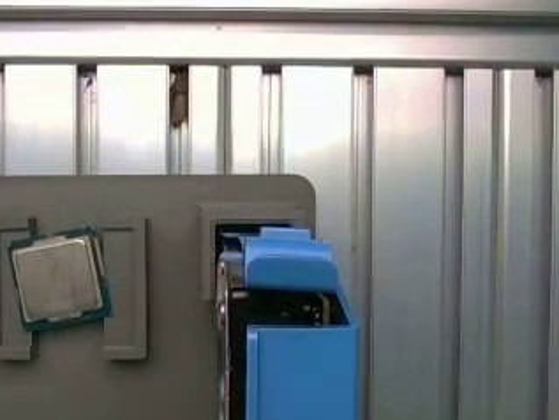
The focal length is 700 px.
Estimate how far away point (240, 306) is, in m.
0.132
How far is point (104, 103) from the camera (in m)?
0.302
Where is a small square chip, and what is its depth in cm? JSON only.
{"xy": [59, 267], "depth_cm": 28.2}
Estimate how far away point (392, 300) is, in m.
0.306
